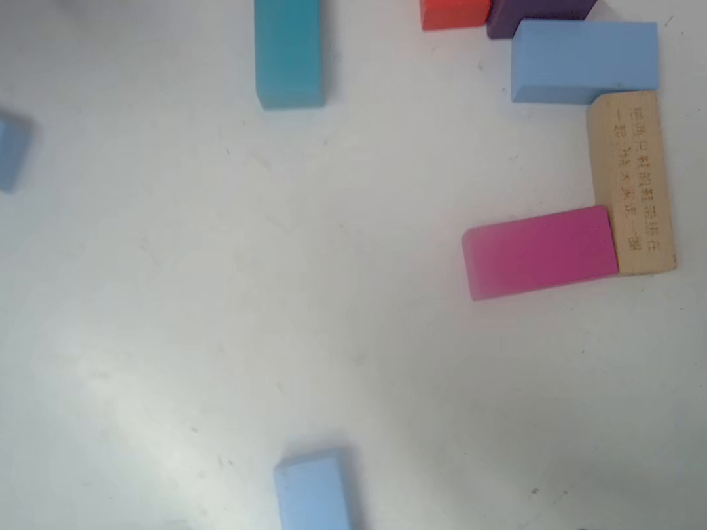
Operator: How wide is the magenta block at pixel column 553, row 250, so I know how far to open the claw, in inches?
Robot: Best guess: 1.0 in.
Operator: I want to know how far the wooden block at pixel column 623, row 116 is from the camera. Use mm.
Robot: I'd estimate 183 mm.
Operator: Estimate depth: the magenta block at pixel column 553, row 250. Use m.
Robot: 0.177 m from the camera.
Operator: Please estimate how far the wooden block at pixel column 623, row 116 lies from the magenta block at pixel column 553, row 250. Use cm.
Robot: Estimated: 6.2 cm.
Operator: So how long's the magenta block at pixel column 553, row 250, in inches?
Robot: About 2.3 in, I think.
